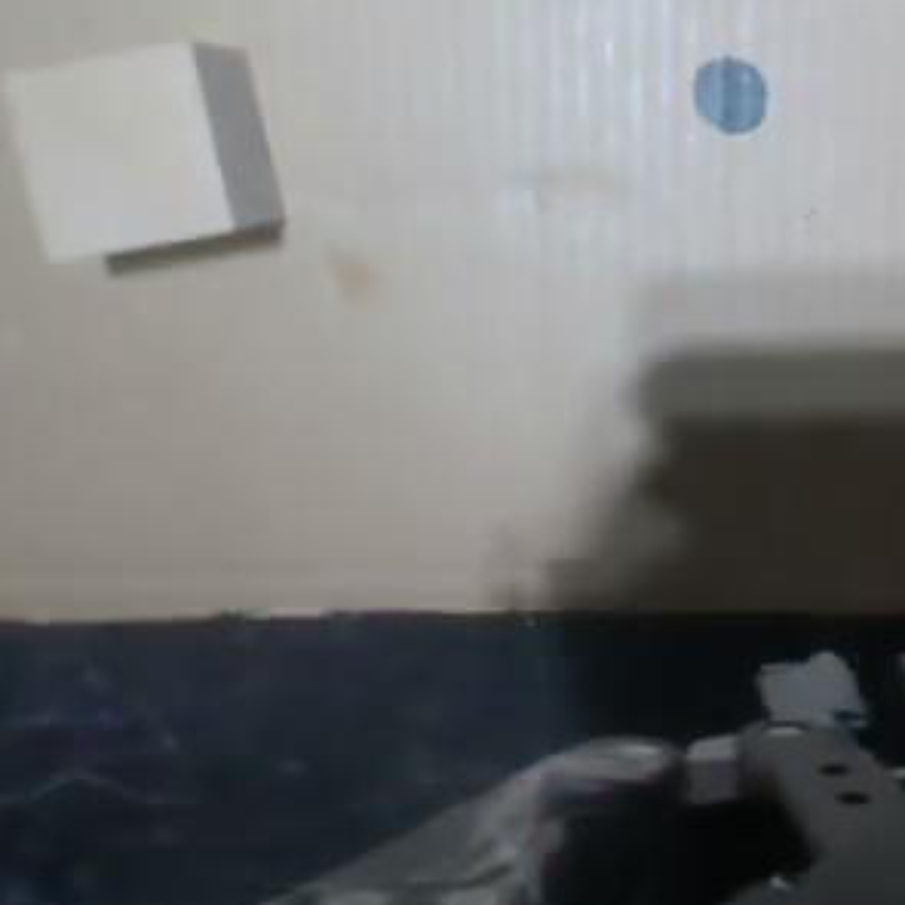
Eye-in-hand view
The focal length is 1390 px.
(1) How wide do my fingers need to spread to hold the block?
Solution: ~6.3 centimeters
